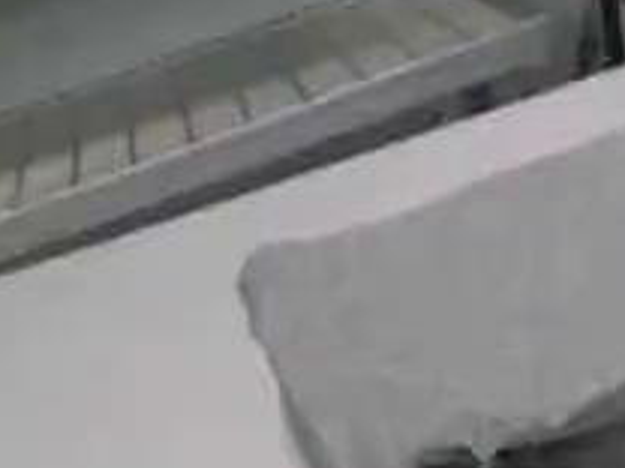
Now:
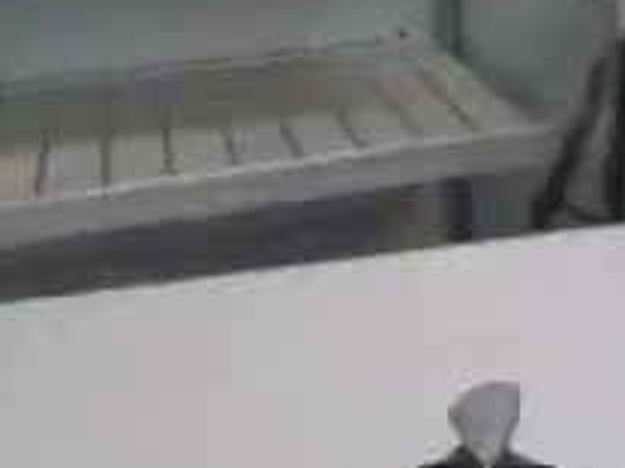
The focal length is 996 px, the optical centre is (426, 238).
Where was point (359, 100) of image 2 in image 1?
[360, 42]
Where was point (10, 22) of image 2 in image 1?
[25, 44]
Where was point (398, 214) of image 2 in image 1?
hidden
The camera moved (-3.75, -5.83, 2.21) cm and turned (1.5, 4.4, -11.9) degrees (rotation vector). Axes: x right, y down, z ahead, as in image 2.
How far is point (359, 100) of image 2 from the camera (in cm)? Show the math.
In image 1: (360, 42)
Lens distortion: small
Without the rotation = (360, 42) rotated by (-1.5, -4.4, 11.9) degrees = (323, 50)
Shift in y = 50 - 100 = -50 px
Pixels from centre = 50 - 238 = -188 px
Depth = (focal length × move down - pixels from centre × move ahead) / shift = (996 × (-5.83) - (-188) × 2.21) / (-50) = (-5806.68 - (-415.48)) / (-50) = -5391.2 / (-50) = 107.8 cm
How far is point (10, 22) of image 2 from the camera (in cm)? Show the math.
In image 1: (25, 44)
Lens distortion: small
Without the rotation = (25, 44) rotated by (-1.5, -4.4, 11.9) degrees = (-16, -24)
Shift in y = -24 - 22 = -46 px
Pixels from centre = -24 - 238 = -262 px
Depth = (focal length × move down - pixels from centre × move ahead) / shift = (996 × (-5.83) - (-262) × 2.21) / (-46) = (-5806.68 - (-579.02)) / (-46) = -5227.66 / (-46) = 113.6 cm
